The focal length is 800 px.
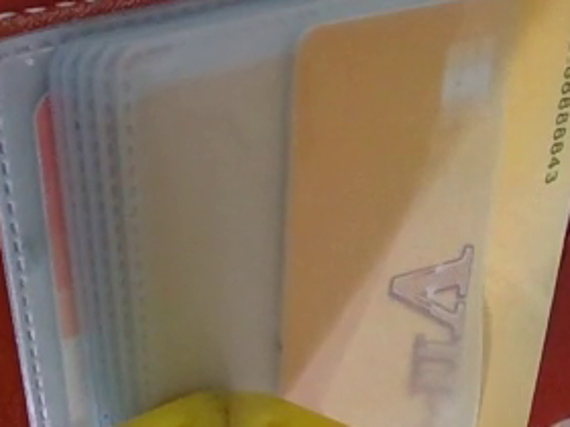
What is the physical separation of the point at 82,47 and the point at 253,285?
0.033m

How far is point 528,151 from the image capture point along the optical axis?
0.111 meters

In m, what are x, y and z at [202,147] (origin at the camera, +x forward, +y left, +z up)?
(0.076, 0.008, 0.006)

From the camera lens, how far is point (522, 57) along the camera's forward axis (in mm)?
102

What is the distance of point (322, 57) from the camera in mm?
81

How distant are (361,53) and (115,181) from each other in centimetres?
2.9

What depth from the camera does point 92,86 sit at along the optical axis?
0.224 feet

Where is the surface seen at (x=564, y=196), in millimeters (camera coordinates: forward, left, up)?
(122, -41, 3)

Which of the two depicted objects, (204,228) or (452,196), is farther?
(452,196)

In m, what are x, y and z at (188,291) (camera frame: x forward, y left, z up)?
(0.083, 0.010, -0.008)

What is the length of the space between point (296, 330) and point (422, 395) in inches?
1.22

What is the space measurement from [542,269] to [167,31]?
78mm

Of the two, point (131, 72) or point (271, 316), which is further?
point (271, 316)

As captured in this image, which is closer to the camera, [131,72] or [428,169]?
[131,72]

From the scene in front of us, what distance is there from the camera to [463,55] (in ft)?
0.308

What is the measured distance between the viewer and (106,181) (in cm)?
7.3

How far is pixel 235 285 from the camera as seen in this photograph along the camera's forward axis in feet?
0.283

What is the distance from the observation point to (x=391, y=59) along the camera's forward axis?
0.285 ft

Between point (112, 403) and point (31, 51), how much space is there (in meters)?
0.039

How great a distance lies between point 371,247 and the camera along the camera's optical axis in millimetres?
97
